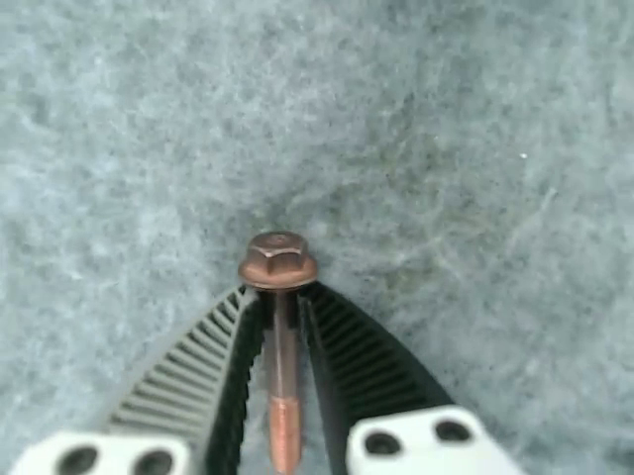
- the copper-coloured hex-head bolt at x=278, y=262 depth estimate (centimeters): 11.5
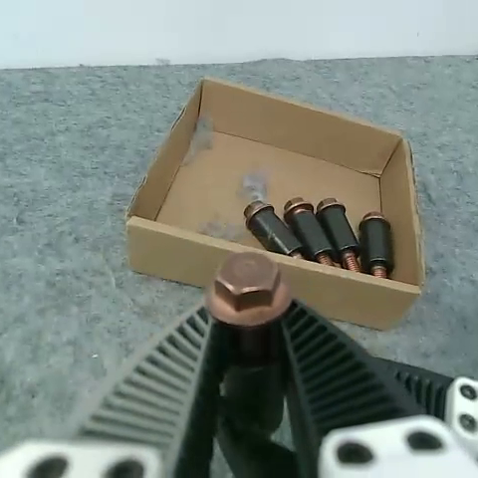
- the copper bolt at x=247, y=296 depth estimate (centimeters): 10.7
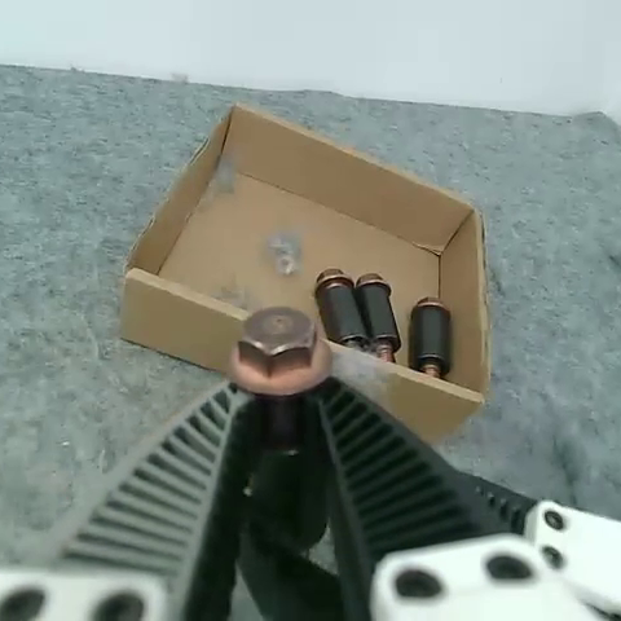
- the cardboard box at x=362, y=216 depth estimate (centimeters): 45.8
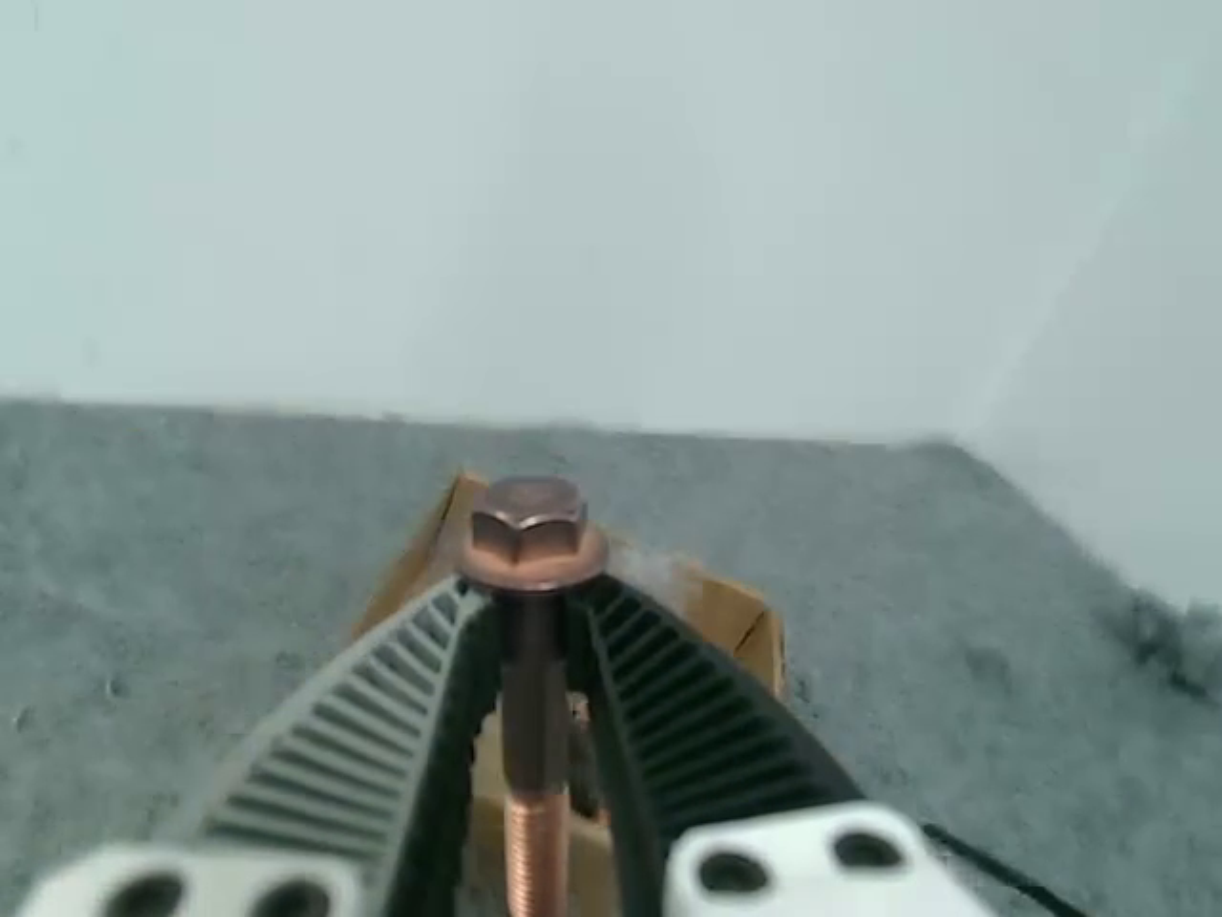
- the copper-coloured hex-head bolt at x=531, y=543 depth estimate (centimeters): 11.6
